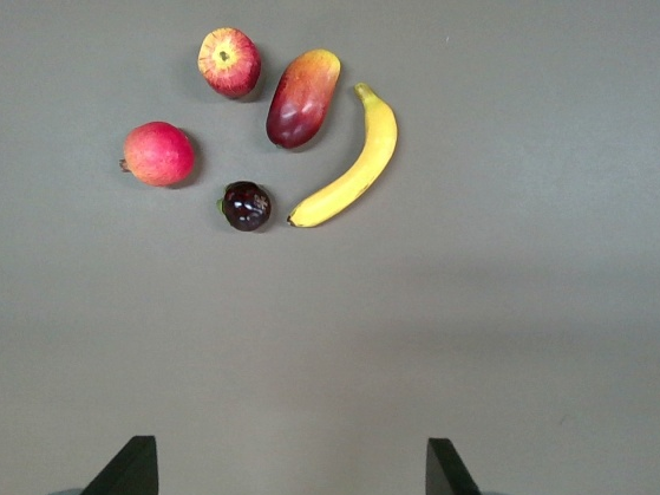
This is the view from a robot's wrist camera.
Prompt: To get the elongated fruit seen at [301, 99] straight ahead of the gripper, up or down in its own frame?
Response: up

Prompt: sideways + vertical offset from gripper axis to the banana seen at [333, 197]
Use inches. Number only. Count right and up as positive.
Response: (1, 5)

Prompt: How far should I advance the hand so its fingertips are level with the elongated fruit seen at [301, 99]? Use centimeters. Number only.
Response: 38

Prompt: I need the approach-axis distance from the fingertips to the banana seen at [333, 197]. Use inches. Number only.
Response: 16

